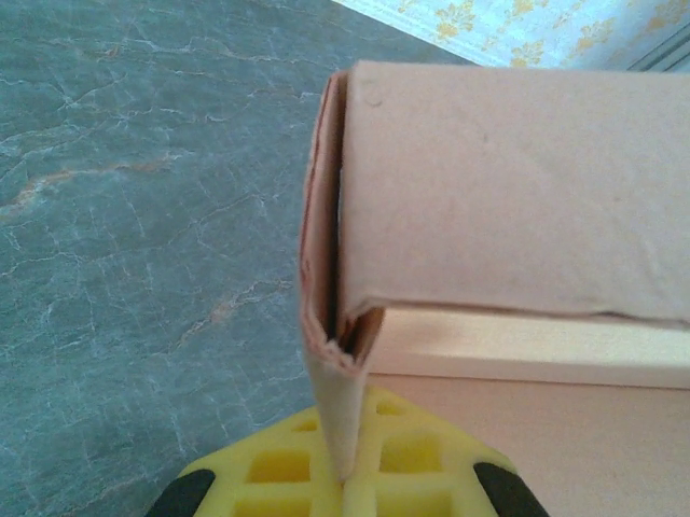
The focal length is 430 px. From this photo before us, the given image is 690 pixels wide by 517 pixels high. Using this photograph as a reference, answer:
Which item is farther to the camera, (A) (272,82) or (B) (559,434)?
(A) (272,82)

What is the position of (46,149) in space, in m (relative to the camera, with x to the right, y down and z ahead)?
(-0.158, -0.060, 0.227)

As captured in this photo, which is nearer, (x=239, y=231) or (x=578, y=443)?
(x=578, y=443)

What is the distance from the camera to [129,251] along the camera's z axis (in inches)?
8.92

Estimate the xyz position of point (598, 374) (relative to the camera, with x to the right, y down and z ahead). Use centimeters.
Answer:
(7.2, 3.2, 11.7)

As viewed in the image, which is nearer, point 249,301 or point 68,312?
point 68,312

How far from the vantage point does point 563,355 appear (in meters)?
0.111

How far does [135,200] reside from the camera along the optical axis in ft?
0.789

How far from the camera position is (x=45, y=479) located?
0.170 m

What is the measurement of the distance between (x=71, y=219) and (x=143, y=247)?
0.122ft

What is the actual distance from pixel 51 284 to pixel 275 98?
214 mm

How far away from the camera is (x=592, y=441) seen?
0.122 metres

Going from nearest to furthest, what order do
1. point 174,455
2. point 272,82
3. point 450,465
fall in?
point 450,465, point 174,455, point 272,82

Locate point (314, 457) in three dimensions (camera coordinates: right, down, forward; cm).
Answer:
(-0.4, 3.0, 6.4)

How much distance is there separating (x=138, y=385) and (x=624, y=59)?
768 millimetres

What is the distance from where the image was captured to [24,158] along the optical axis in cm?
21.9

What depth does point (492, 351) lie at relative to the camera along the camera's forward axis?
11.4 centimetres

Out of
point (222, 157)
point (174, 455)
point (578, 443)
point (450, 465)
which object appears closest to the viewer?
point (450, 465)

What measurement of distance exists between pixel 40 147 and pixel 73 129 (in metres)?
0.021

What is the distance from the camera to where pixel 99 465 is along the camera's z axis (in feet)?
0.593

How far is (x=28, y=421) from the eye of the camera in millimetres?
175

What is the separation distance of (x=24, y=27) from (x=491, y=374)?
1.037 feet

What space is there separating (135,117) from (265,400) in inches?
7.48
